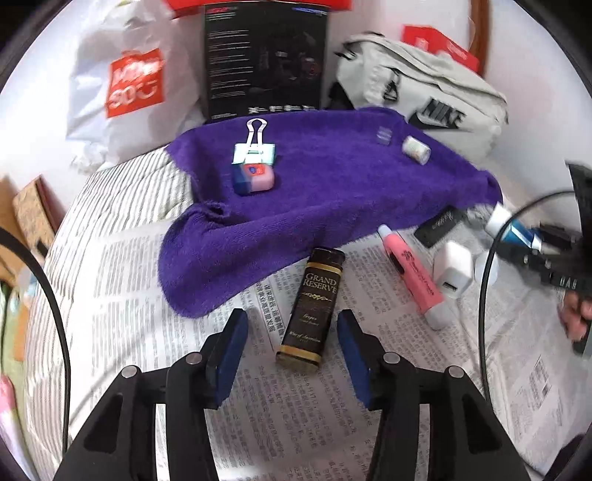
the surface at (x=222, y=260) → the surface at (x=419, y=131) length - 0.348 m
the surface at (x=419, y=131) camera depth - 0.277 m
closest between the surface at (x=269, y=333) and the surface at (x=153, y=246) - the surface at (x=269, y=333)
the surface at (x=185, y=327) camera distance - 0.119 m
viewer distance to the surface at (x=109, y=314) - 0.115 m
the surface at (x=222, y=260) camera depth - 0.117 m
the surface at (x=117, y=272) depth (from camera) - 0.136 m
